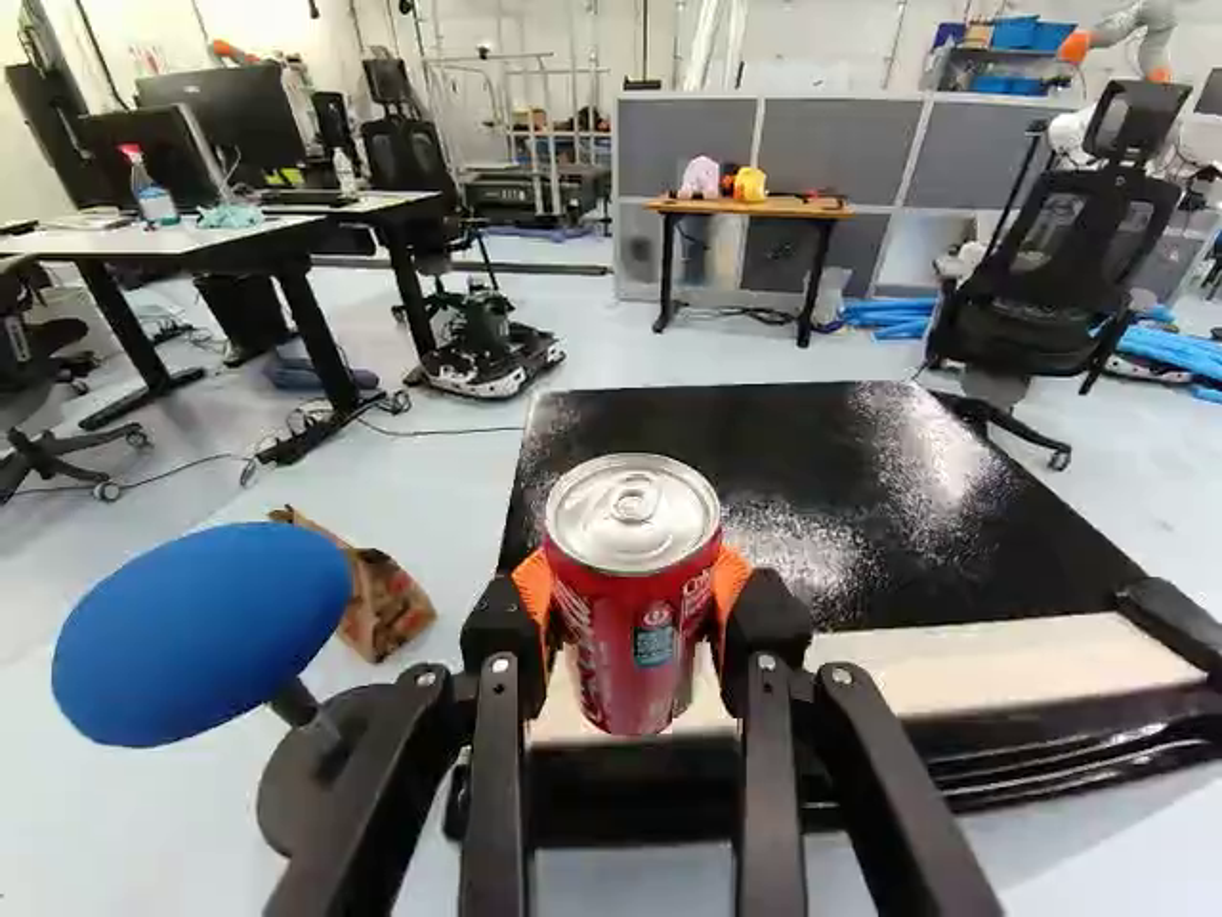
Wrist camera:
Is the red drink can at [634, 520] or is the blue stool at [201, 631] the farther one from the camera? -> Looks like the blue stool.
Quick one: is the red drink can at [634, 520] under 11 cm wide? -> yes
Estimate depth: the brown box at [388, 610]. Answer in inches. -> The depth is 41.4 in.
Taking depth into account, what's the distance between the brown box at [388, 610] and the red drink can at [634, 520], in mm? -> Just about 1110 mm.
